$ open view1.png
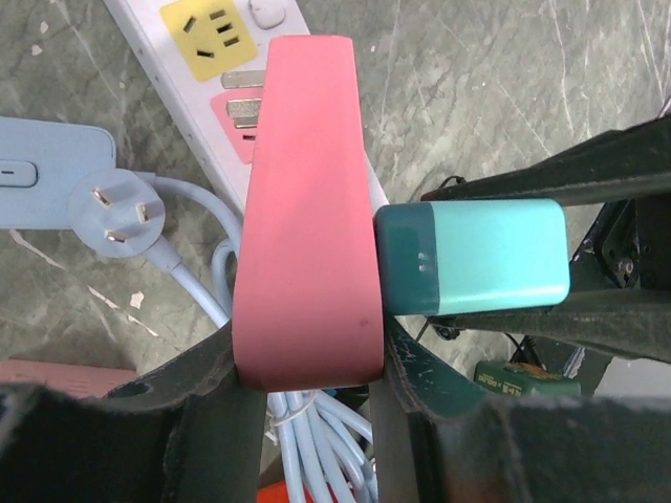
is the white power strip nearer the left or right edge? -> Left
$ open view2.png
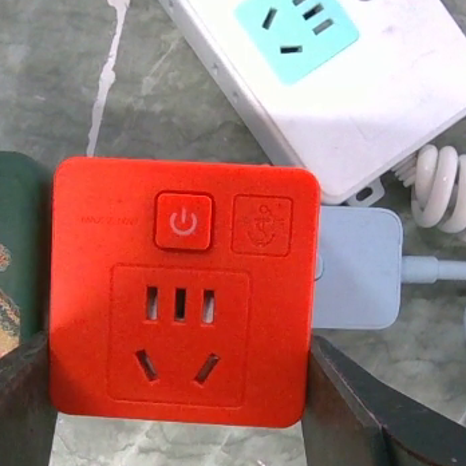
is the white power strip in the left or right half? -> Right
